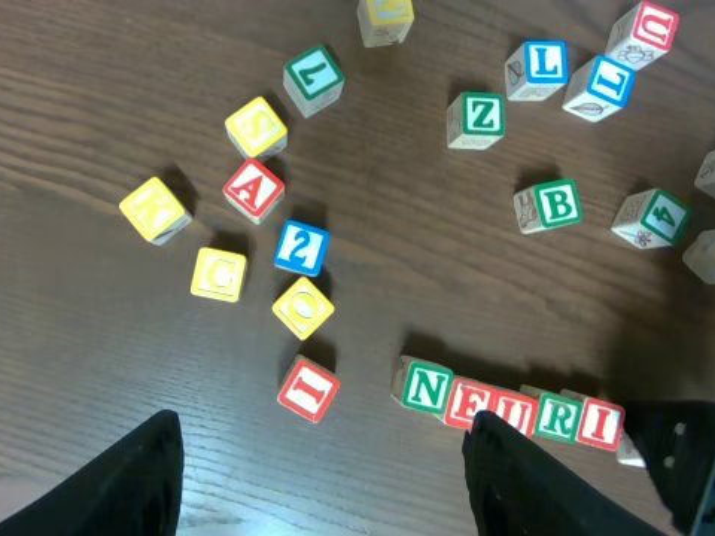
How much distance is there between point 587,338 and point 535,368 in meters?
0.046

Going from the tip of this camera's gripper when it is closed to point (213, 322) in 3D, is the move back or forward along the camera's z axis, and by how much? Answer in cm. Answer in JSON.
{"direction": "forward", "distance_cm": 22.9}

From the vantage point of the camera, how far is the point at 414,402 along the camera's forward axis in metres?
0.313

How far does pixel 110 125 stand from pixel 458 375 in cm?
29.8

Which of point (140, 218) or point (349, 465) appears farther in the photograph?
point (349, 465)

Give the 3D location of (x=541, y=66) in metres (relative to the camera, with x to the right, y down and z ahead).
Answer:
(0.125, -0.139, 0.341)

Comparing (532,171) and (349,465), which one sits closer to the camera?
(349,465)

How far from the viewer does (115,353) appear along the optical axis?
312mm

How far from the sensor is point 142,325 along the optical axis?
1.035 feet

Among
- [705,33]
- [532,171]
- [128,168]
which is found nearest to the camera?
[128,168]

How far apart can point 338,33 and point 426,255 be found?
173 mm

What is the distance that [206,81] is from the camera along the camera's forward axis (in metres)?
0.332

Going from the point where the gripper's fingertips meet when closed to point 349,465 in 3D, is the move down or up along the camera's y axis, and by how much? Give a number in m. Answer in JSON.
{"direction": "down", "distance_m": 0.102}

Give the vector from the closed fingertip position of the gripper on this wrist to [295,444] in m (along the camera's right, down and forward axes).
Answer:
(-0.034, 0.087, 0.234)

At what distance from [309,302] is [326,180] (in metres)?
0.092

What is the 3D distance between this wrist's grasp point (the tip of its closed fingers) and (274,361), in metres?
0.241

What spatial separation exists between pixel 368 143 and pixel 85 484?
0.313 m

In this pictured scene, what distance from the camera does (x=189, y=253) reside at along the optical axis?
1.061 feet

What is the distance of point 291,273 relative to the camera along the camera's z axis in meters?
0.334

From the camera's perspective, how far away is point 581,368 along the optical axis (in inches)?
14.38

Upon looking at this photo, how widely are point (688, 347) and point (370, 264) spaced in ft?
0.822

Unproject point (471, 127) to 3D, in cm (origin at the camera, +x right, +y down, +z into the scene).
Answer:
(7.5, -9.4, 33.0)

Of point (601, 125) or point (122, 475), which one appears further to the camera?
point (601, 125)

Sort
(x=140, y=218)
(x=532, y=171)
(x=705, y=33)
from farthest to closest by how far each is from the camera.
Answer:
1. (x=705, y=33)
2. (x=532, y=171)
3. (x=140, y=218)

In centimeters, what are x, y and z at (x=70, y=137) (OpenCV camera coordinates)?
(-19.6, -8.9, 31.4)

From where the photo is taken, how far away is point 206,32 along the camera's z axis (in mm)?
334

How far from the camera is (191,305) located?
0.322 m
